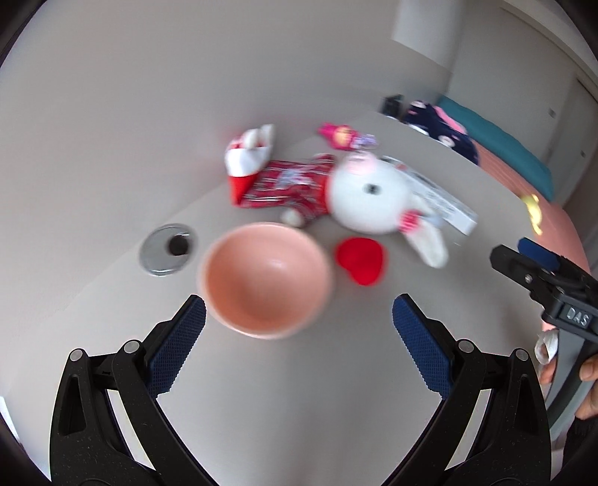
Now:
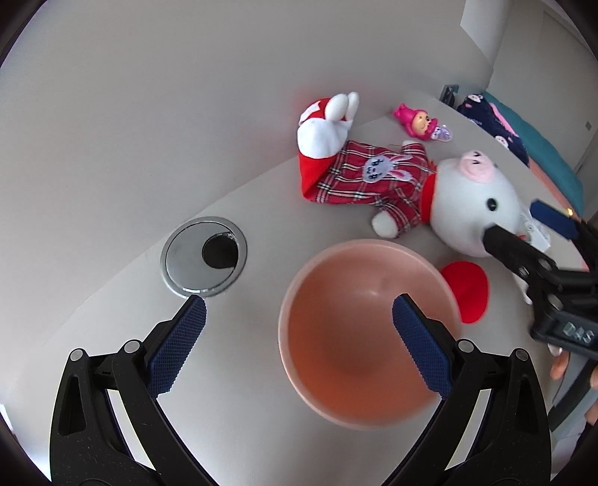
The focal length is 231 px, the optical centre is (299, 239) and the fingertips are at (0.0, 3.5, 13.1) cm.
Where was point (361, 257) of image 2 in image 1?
[258, 234]
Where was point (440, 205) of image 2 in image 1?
[333, 197]
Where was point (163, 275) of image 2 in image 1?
[140, 264]
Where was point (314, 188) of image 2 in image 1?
[241, 198]
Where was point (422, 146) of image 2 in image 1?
[332, 156]
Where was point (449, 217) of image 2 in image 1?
[341, 205]
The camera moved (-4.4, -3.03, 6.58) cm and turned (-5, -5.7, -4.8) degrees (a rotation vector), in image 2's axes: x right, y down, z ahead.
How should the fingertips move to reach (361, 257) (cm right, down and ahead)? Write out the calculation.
In image 1: (258, 234)
Lens distortion: small
With the camera's turn undone = (258, 234) rotated by (5, 5.7, 4.8) degrees = (283, 211)
Shift in x = 283 − 361 = -78 px
Pixels from centre = 283 − 299 = -16 px
Depth = (focal length × move right − pixels from centre × move ahead) / shift = (231 × (-4.4) − (-16) × 6.58) / (-78) = (-1016.4 − (-105.28)) / (-78) = -911.12 / (-78) = 11.7 cm
Right of the camera = (x − centre x) × depth / focal length = (361 − 299) × 11.7 / 231 = 3.1 cm
Down from the camera = (y − centre y) × depth / focal length = (257 − 239) × 11.7 / 231 = 0.9 cm
Offset = (right, down, depth) − fingertips = (3.1, 0.9, 11.7) − (0.0, 3.5, 13.1) = (3.1, -2.6, -1.4) cm
Would the fingertips close on that exact spot? no
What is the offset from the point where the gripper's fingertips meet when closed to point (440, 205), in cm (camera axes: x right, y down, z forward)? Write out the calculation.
In image 1: (333, 197)
Lens distortion: too large to triangulate
Depth by eye ≈ 14.2 cm
Right of the camera ≈ 10.1 cm
Down from the camera ≈ -2.4 cm
Offset = (right, down, depth) − fingertips = (10.1, -2.4, 14.2) − (0.0, 3.5, 13.1) = (10.1, -5.9, 1.1) cm
Would the fingertips close on that exact spot? no
